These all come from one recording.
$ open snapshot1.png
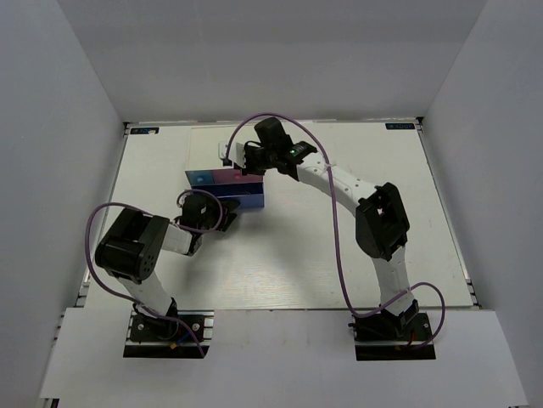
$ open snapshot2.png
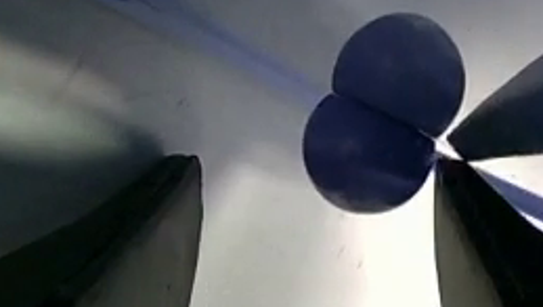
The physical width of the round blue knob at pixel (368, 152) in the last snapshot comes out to two centimetres.
